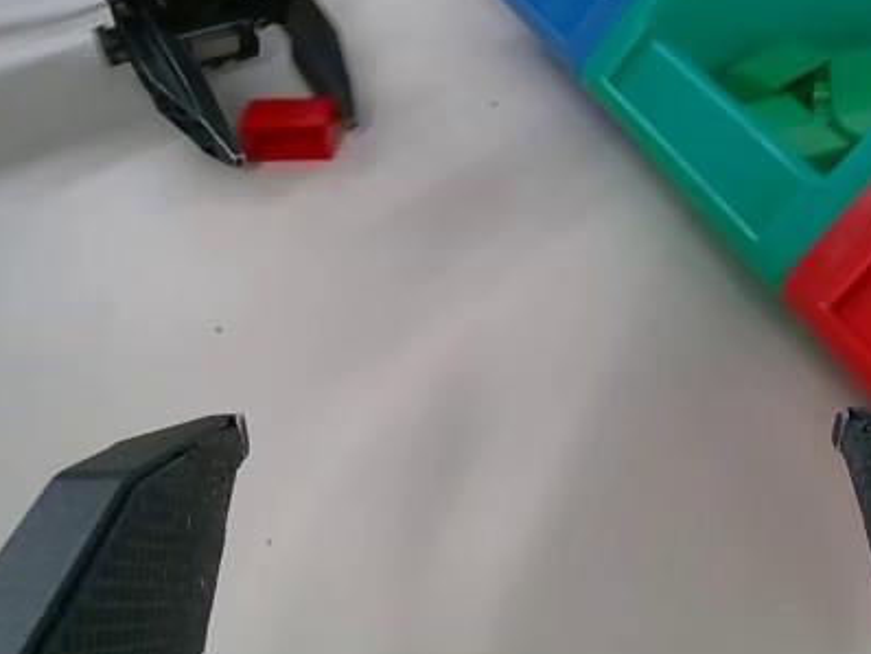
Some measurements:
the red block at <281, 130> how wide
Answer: About 2.1 centimeters.
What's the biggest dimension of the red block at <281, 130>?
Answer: About 3.4 centimeters.
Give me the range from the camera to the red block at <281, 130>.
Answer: About 30.1 centimeters.
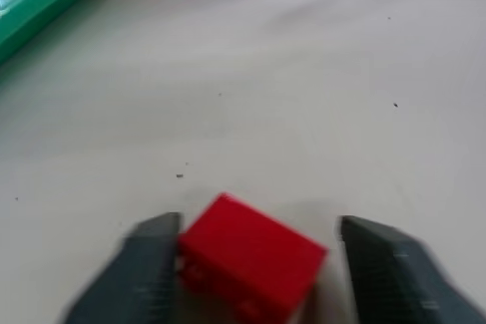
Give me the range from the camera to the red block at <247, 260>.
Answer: About 9.5 centimeters.
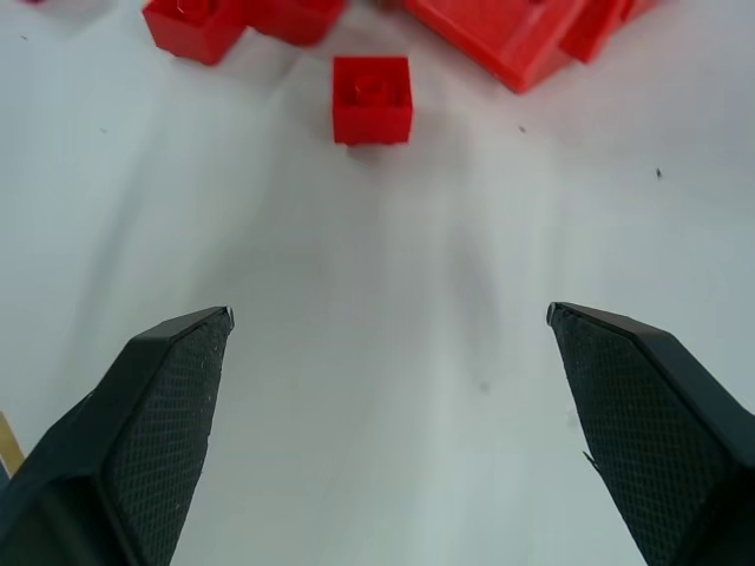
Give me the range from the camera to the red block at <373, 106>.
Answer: About 18.1 centimeters.
